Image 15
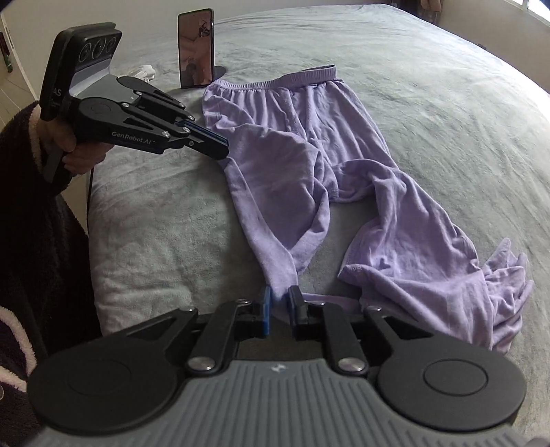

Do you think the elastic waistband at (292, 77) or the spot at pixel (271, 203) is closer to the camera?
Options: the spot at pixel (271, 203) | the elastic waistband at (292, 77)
the spot at pixel (271, 203)
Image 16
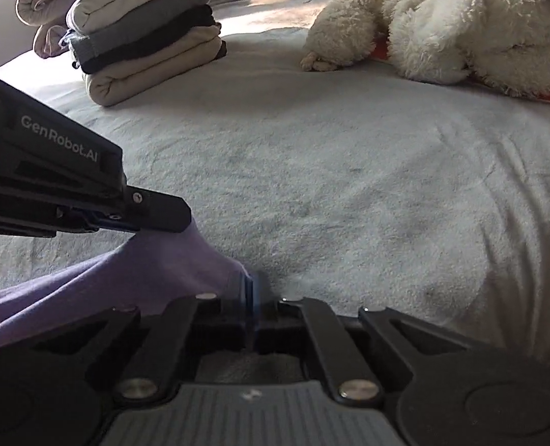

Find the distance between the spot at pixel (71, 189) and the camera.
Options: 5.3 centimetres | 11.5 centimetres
11.5 centimetres
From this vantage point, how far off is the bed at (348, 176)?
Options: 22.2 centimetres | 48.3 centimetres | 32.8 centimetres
22.2 centimetres
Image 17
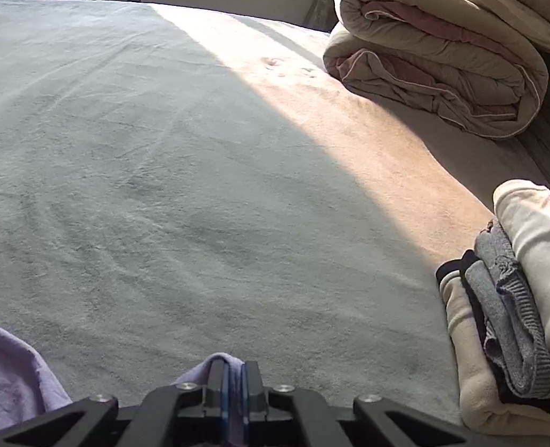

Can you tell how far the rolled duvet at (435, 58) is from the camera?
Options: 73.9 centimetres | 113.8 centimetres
73.9 centimetres
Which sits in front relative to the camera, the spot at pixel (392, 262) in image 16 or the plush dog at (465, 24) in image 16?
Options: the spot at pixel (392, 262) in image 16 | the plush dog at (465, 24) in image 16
the spot at pixel (392, 262) in image 16
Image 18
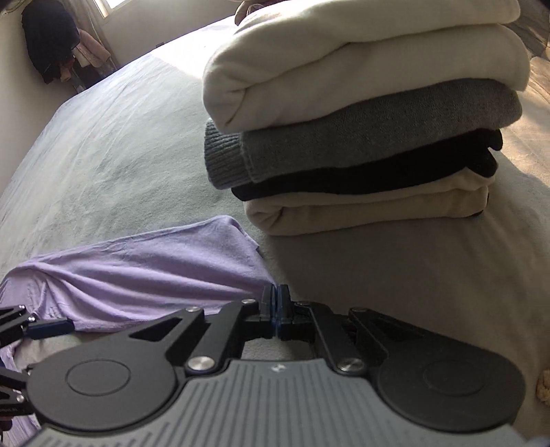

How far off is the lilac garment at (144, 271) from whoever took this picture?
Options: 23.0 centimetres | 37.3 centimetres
23.0 centimetres
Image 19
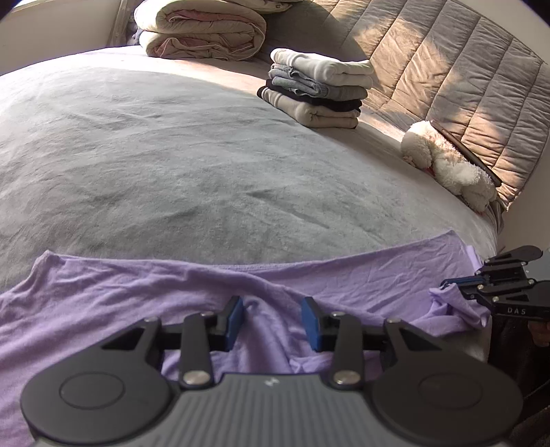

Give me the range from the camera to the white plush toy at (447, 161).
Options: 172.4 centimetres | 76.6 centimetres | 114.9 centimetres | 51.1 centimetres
51.1 centimetres
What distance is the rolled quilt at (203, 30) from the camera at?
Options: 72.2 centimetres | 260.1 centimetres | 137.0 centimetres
72.2 centimetres
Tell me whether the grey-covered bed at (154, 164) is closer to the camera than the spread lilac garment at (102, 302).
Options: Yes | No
No
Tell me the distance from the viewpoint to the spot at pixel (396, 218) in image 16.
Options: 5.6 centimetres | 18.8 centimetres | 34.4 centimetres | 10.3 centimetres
18.8 centimetres
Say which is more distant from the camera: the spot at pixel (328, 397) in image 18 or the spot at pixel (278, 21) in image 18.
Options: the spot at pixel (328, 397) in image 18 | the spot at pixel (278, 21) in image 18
the spot at pixel (278, 21) in image 18
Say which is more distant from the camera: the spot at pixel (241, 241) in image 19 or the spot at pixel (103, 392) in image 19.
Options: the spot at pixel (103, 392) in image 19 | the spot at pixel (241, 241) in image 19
the spot at pixel (241, 241) in image 19
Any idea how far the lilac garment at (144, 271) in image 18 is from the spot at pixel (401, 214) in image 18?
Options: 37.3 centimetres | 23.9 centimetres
23.9 centimetres
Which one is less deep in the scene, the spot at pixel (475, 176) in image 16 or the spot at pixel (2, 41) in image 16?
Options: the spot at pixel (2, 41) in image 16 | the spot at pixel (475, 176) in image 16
the spot at pixel (475, 176) in image 16
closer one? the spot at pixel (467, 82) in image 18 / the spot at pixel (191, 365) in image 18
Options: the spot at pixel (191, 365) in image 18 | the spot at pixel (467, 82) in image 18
the spot at pixel (191, 365) in image 18
